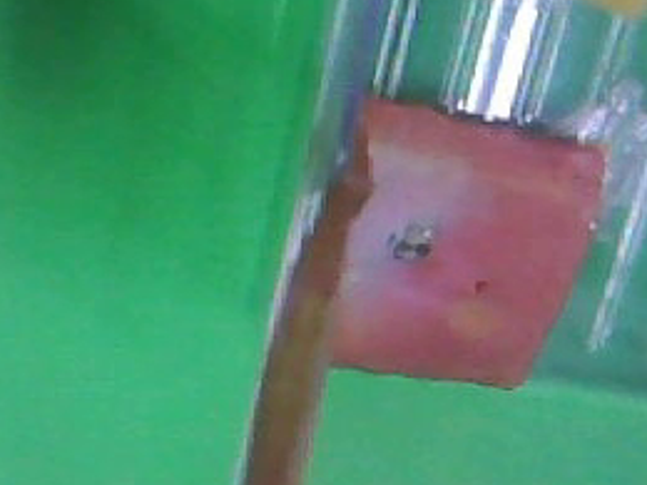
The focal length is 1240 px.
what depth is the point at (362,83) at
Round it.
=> around 19 cm
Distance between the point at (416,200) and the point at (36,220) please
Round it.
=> around 6 cm
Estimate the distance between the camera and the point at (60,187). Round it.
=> around 19 cm
